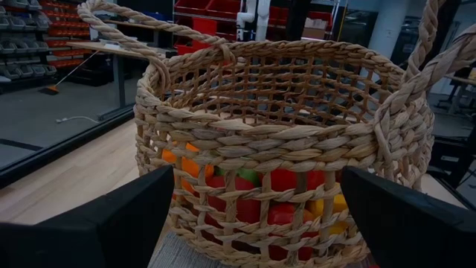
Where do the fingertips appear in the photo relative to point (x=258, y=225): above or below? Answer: The fingertips appear above point (x=258, y=225) in the photo.
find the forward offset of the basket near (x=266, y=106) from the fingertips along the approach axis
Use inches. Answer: About 12.1 inches.
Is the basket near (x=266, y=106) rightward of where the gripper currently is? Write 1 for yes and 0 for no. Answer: 1
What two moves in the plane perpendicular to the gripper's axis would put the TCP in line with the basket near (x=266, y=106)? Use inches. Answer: It's 1.3 inches right and 1.5 inches down.
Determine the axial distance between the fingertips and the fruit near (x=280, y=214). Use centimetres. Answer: 4.9 centimetres ahead.
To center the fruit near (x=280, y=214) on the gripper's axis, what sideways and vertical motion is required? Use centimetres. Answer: Move the gripper 1.9 centimetres right and 5.8 centimetres down.
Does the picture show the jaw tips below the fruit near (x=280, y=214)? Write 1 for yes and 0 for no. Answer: 0.
